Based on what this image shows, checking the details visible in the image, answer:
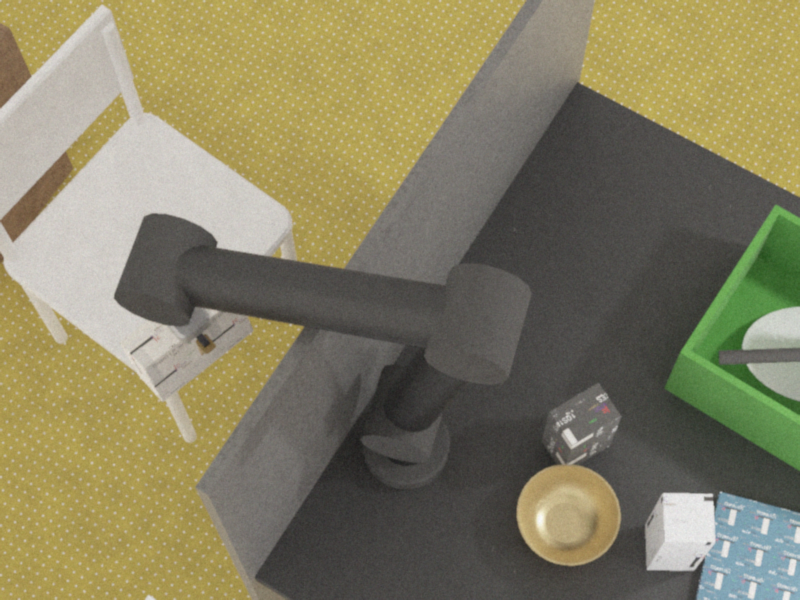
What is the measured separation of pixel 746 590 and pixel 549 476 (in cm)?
34.7

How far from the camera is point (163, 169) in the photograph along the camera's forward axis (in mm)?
3167

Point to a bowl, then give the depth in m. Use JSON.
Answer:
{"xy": [568, 514], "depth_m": 2.481}

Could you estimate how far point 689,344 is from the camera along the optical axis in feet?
7.903

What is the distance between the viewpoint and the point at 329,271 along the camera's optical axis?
1.984 metres

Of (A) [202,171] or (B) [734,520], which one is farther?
(A) [202,171]

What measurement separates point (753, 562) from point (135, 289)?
3.493ft

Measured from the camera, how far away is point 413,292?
1.937 m

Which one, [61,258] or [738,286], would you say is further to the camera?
[61,258]

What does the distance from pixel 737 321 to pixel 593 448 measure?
347 millimetres

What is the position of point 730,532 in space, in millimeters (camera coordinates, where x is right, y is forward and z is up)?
(515, 2452, -362)

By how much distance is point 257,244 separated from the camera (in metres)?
3.103

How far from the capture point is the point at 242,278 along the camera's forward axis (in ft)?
6.573

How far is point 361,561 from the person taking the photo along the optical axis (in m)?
2.462

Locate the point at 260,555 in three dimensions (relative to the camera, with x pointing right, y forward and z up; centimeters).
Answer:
(-21.4, 241.5, -39.2)

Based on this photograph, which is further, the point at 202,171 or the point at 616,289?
the point at 202,171

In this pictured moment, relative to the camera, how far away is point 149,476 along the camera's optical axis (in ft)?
11.170

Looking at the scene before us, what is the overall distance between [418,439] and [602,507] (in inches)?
13.94
